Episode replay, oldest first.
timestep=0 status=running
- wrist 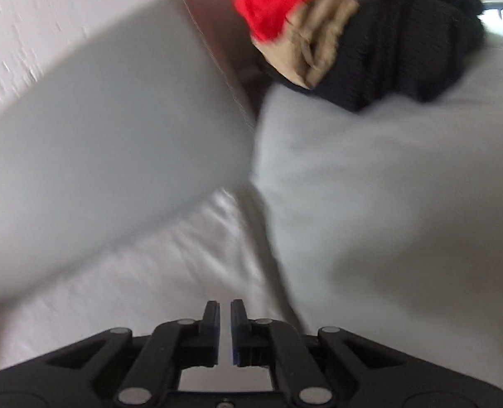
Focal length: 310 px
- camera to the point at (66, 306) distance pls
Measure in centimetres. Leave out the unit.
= 23.0
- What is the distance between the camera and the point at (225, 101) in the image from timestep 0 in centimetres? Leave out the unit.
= 27.4
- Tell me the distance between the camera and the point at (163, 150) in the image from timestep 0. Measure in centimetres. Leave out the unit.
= 28.8
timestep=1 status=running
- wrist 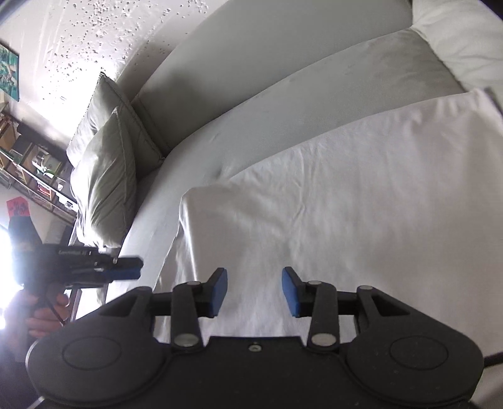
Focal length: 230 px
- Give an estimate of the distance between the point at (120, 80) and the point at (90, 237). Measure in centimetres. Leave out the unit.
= 63.3
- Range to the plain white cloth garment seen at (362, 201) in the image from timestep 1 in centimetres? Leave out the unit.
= 18.2
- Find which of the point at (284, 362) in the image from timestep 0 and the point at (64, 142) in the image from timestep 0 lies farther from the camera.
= point at (64, 142) in the image from timestep 0
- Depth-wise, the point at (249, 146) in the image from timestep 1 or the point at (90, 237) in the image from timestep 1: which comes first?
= point at (249, 146) in the image from timestep 1
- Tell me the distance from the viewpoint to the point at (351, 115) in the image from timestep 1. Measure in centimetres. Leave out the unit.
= 24.9
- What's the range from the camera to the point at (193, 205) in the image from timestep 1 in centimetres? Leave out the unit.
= 36.5
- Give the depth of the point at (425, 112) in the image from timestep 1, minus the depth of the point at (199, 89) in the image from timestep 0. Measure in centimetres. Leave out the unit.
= -9.4
